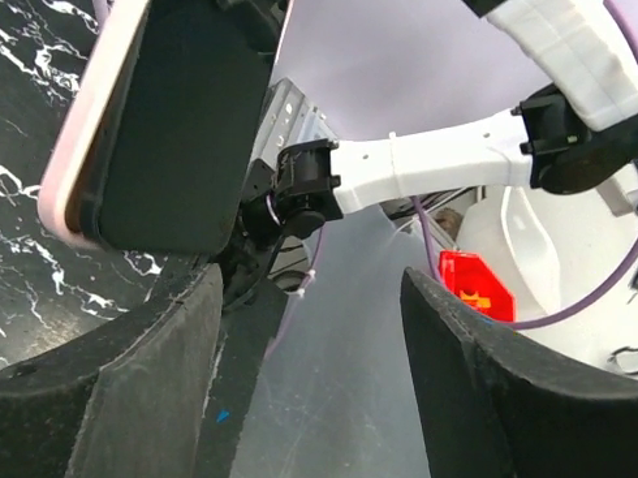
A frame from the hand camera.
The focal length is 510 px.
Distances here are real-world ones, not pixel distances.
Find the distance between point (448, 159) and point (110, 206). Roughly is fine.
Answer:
39 centimeters
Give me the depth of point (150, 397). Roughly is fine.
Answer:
9 centimeters
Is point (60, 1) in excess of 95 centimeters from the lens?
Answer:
no
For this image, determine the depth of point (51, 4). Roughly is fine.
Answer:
52 centimeters
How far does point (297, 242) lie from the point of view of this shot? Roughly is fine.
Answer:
68 centimeters
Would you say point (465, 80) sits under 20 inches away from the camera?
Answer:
no
